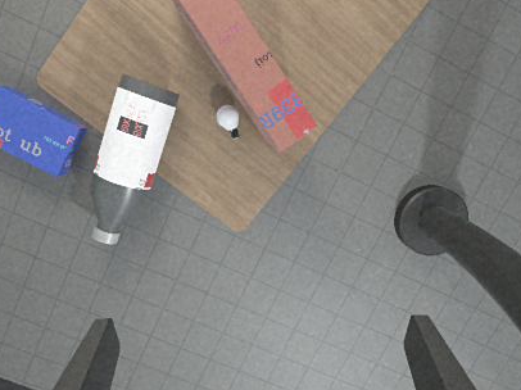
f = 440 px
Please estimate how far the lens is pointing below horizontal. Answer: approx. 79°
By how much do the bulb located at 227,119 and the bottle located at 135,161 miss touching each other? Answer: approx. 4.7 cm
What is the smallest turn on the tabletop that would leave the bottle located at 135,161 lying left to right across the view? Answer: approx. 70°
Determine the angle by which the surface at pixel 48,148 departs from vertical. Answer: approx. 90°
